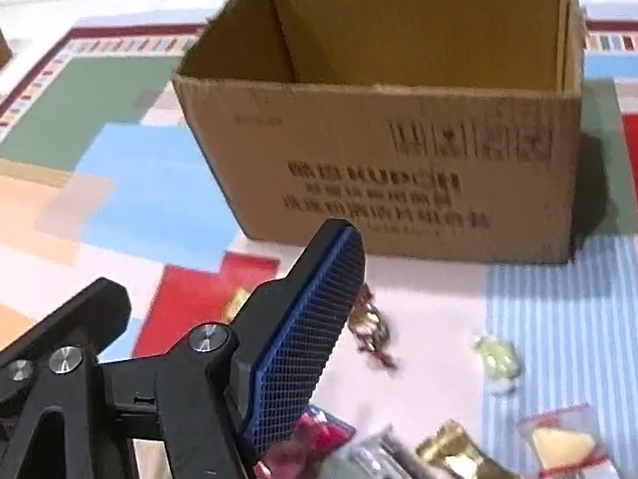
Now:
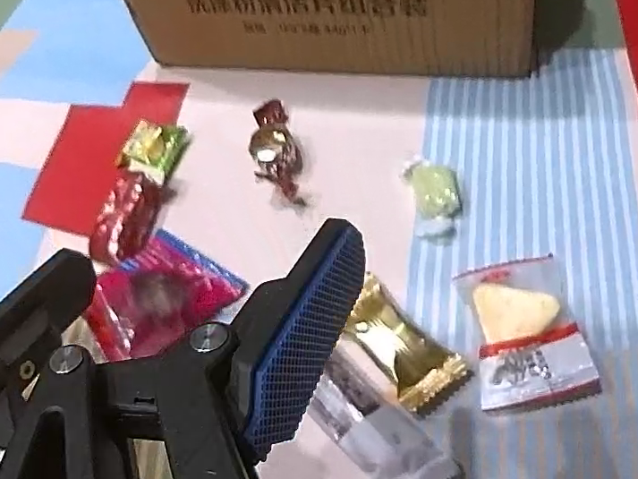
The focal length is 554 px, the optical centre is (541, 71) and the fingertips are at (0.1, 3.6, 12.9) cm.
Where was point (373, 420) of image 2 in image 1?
out of view
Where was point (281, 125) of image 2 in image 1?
[370, 305]
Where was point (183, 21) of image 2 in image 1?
[278, 212]
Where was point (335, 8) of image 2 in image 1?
[414, 218]
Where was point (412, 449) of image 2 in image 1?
out of view
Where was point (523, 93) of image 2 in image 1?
[562, 278]
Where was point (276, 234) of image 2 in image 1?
[372, 390]
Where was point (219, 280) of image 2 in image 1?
[333, 427]
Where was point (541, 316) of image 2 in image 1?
[582, 449]
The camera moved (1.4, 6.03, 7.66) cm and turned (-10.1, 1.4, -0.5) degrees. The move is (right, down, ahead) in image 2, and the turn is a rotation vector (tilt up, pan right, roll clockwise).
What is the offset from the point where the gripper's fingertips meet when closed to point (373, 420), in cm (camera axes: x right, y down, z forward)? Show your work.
Same point in image 1: out of view, so can't triangulate
Estimated depth ≈ 15.7 cm
Right of the camera ≈ -5.8 cm
Down from the camera ≈ 12.0 cm
From the fingertips = (right, down, depth) - fingertips = (-5.8, 12.0, 15.7) - (0.1, 3.6, 12.9) = (-5.9, 8.4, 2.8) cm
Between the fingers? no
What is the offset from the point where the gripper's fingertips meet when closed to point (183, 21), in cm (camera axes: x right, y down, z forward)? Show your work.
Same point in image 1: (278, 212)
Lens distortion: too large to triangulate
Estimated depth ≈ 25.4 cm
Right of the camera ≈ -19.4 cm
Down from the camera ≈ -2.7 cm
From the fingertips = (right, down, depth) - fingertips = (-19.4, -2.7, 25.4) - (0.1, 3.6, 12.9) = (-19.5, -6.3, 12.5) cm
Between the fingers? no
